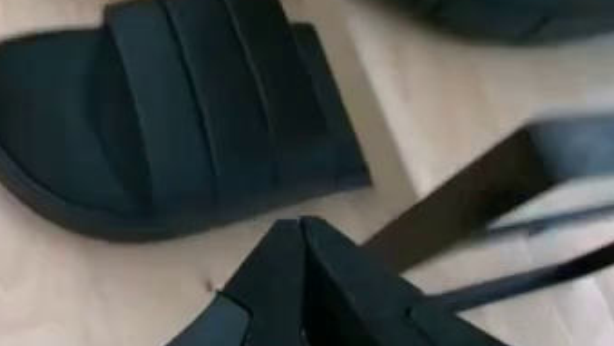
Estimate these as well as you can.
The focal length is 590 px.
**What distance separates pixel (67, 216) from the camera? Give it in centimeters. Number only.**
22

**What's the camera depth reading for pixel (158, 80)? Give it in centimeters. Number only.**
23

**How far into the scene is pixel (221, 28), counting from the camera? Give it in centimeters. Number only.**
25

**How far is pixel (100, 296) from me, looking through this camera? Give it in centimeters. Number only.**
23

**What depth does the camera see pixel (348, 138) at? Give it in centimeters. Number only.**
26

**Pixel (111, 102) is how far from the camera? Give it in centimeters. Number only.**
23

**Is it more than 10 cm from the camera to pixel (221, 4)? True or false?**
true

